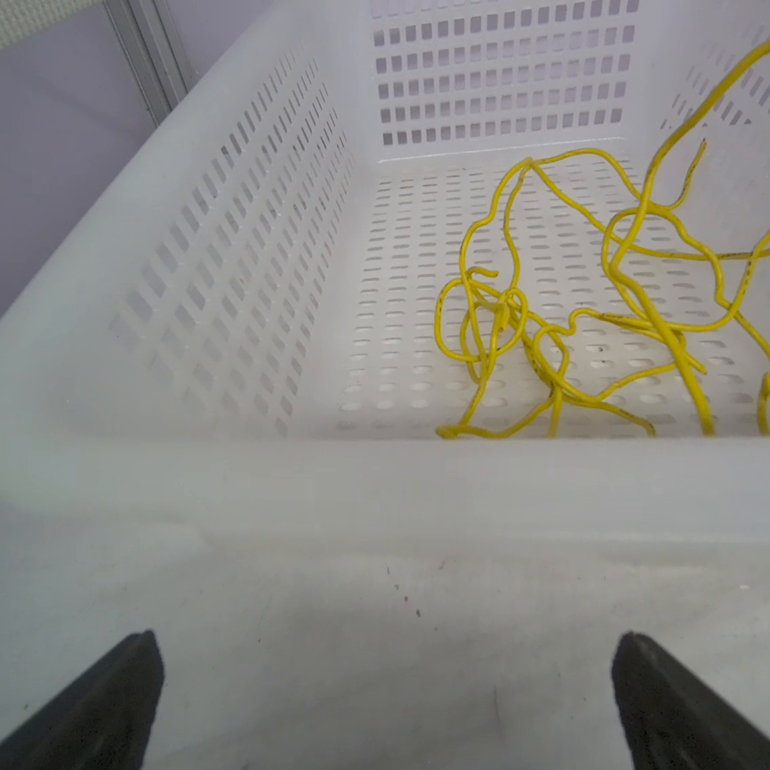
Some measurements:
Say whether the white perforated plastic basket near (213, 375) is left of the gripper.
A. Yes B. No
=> A
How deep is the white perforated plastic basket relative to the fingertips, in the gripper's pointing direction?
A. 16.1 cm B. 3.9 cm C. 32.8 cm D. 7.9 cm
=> D
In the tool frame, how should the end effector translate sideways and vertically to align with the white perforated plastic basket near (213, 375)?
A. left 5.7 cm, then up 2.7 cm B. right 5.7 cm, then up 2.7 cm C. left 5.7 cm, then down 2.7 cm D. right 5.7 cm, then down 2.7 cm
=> A
